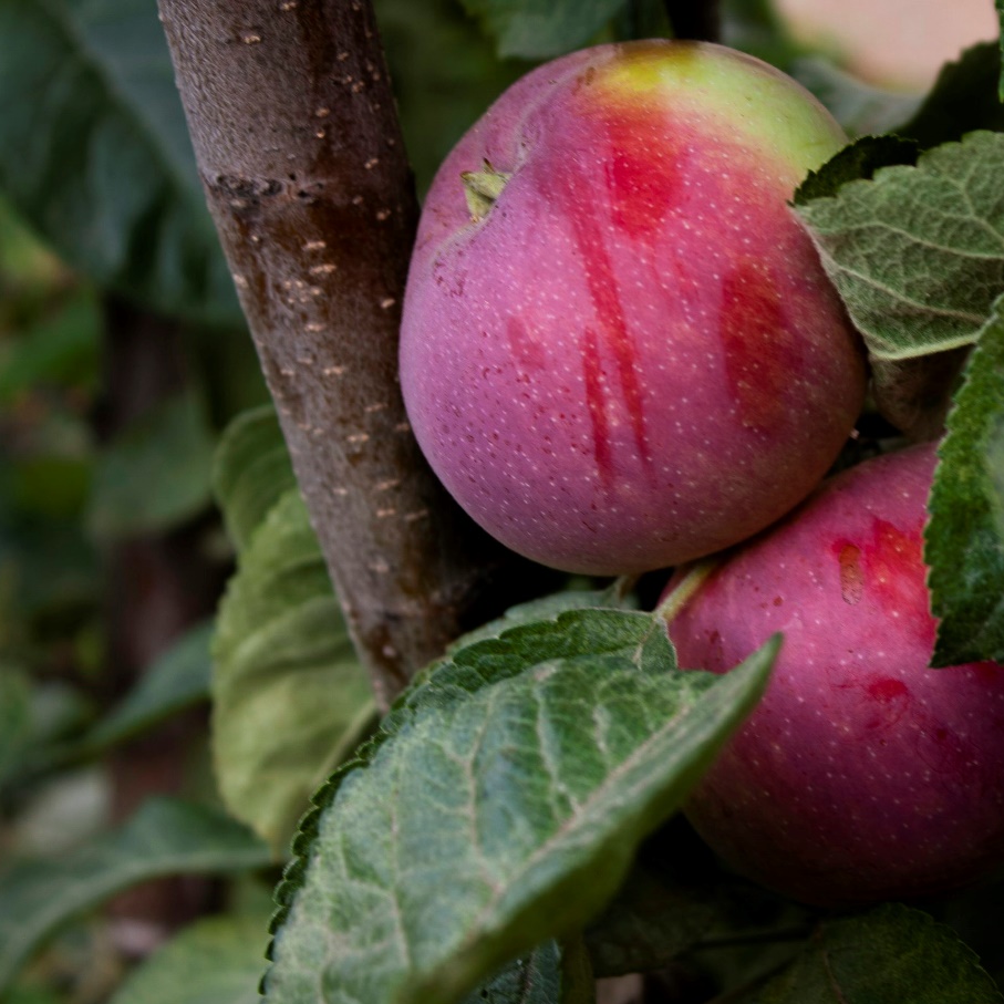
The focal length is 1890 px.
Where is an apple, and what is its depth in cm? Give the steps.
Pixel: (629, 312)
Endpoints: (600, 573), (662, 41)
Apparent span = sqrt((662 - 600)^2 + (573 - 41)^2) = 536 px
Real span: about 7.2 cm
Distance from the camera = focal length * real span / apparent span = 1890 * 7.2 / 536 = 25.4 cm
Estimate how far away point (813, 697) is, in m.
0.255
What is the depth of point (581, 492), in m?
0.254
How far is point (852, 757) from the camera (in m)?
0.256
